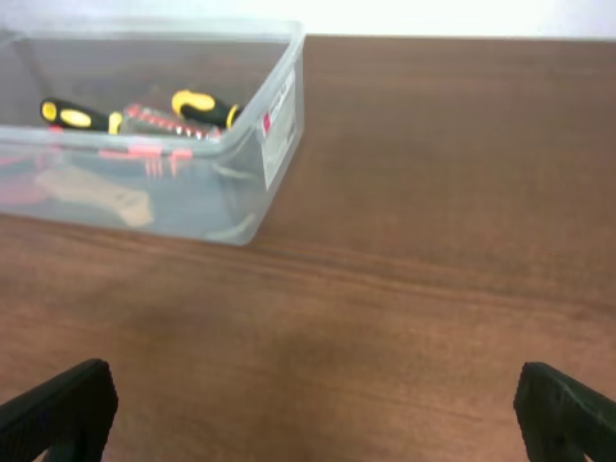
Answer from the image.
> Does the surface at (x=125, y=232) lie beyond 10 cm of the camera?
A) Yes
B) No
A
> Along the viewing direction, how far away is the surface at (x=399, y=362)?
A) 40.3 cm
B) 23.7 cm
B
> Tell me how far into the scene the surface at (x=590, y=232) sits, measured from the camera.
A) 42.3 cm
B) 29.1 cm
B
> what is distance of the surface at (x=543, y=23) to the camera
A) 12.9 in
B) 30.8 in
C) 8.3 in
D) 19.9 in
D
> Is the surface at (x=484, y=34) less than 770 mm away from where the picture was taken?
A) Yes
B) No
A
